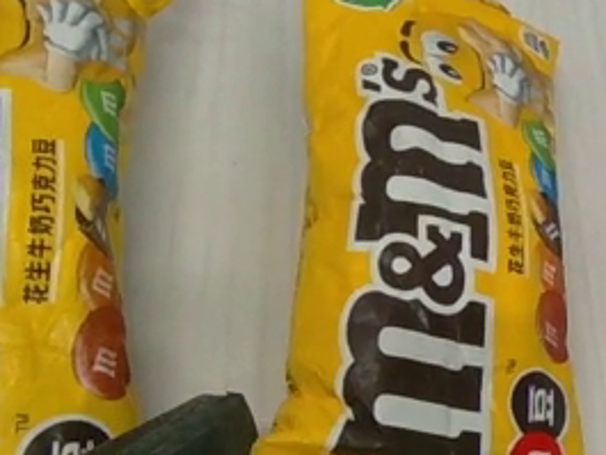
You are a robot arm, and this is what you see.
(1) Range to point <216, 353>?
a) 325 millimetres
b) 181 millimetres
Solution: b) 181 millimetres
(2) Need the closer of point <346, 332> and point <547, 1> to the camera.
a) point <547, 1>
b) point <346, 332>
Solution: b) point <346, 332>
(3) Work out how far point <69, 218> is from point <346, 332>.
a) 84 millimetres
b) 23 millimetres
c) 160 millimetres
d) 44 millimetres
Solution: d) 44 millimetres
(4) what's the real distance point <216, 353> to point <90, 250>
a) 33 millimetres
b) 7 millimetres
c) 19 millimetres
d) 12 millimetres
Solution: a) 33 millimetres
